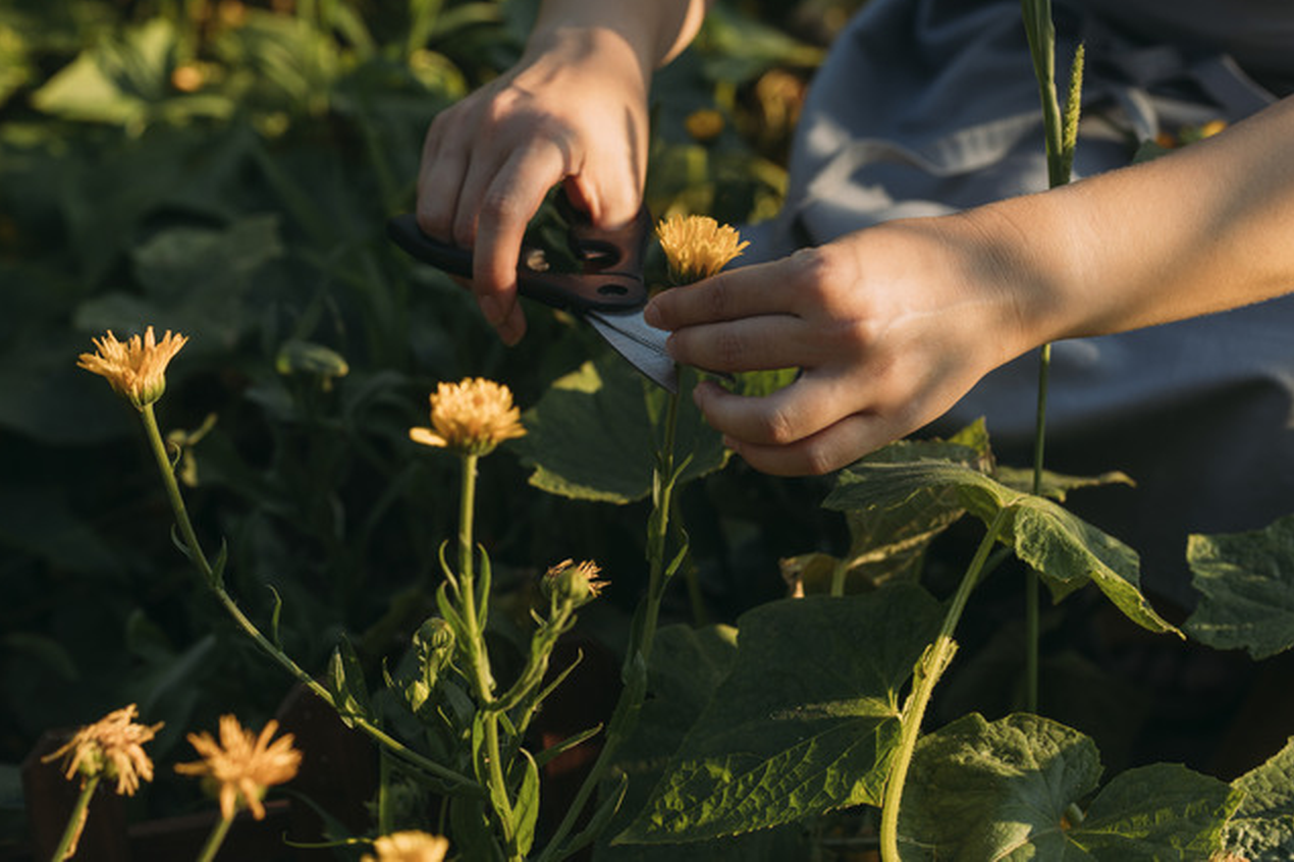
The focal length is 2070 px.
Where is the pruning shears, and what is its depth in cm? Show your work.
Position in the image: (579, 288)
Endpoints: (398, 214), (665, 333)
Size in the image = sqrt((665 - 398)**2 + (333 - 214)**2) = 292 px
True size ~ 13.9 cm
Distance = focal length * true size / size in the image = 2070 * 13.9 / 292 = 98.5 cm
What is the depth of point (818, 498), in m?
1.27
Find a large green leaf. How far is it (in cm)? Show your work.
Position in the image: (1023, 528)
Endpoints: (852, 467), (1178, 630)
Size in the image = sqrt((1178 - 852)**2 + (630 - 467)**2) = 364 px
True size ~ 15.5 cm
Distance = focal length * true size / size in the image = 2070 * 15.5 / 364 = 88.1 cm
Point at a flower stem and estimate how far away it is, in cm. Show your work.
Position in the image: (259, 634)
Endpoints: (137, 410), (455, 789)
Size in the image = sqrt((455 - 137)**2 + (789 - 410)**2) = 495 px
True size ~ 19.9 cm
Distance = focal length * true size / size in the image = 2070 * 19.9 / 495 = 83.2 cm
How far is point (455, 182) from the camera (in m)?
1.03
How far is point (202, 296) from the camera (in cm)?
138.2
